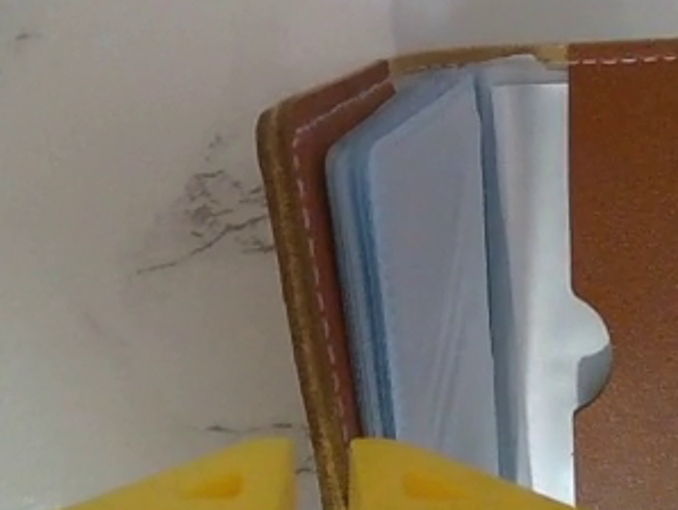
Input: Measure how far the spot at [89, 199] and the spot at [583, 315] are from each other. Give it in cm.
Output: approx 8.1 cm
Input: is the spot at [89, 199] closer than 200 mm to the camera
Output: yes
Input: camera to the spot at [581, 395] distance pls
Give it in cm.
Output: About 15.2 cm.
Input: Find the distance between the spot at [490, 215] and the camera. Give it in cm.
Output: About 14.0 cm.
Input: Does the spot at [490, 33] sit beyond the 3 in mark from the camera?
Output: yes
